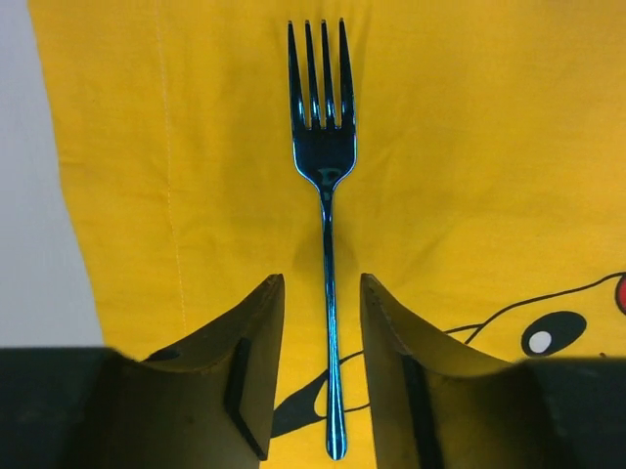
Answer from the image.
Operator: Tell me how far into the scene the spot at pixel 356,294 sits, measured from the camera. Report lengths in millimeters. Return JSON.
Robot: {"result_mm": 169}
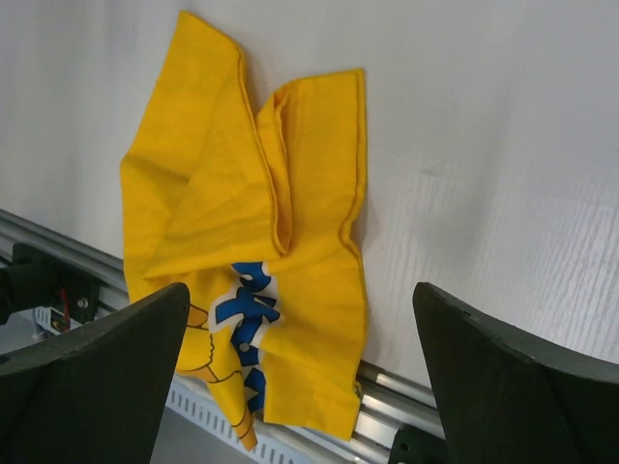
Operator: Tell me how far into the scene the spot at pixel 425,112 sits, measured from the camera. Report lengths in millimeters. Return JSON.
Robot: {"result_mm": 289}
